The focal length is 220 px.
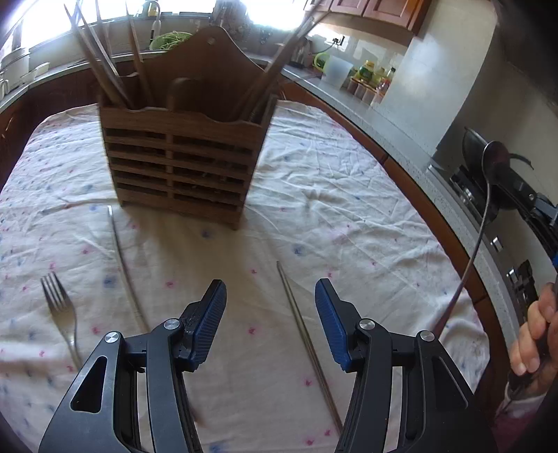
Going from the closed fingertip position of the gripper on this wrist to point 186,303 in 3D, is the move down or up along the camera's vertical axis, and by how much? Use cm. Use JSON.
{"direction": "down", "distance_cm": 2.7}

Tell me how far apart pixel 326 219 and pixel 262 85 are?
0.183 metres

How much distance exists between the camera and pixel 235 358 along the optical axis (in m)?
0.146

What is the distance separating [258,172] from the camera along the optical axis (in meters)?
0.299

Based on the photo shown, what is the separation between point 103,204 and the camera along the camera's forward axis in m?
0.190

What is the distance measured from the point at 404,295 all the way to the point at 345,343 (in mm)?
224

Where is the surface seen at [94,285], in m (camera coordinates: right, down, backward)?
(-0.154, 0.050, -0.139)

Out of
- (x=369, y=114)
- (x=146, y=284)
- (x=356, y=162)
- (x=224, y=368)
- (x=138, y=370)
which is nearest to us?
(x=138, y=370)

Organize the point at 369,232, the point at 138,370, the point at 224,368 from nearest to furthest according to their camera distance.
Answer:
the point at 138,370 → the point at 224,368 → the point at 369,232

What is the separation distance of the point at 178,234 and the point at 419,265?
34.1 cm

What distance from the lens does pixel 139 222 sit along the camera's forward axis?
0.635 feet

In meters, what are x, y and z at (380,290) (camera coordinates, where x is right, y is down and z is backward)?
(0.135, 0.075, -0.227)

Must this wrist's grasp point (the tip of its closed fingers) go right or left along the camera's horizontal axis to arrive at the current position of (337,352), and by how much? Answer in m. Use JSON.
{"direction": "right", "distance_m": 0.028}

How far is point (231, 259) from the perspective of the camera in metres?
0.202

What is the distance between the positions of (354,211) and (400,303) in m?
0.151

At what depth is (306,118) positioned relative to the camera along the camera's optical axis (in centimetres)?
49.8

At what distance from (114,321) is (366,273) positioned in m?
0.266

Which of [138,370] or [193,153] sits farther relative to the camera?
[193,153]

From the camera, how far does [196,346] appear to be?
0.069 meters

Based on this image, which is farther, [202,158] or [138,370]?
[202,158]

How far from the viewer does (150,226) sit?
195mm

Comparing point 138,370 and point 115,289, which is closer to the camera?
point 138,370

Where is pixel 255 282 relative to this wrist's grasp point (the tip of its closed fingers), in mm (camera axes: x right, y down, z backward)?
(-12, 15, -63)

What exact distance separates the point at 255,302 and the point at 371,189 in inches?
12.23

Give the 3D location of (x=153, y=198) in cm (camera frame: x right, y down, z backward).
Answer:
(-11.5, -3.0, -19.3)

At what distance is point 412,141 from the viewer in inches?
25.05

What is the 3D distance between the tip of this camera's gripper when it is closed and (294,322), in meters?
0.073
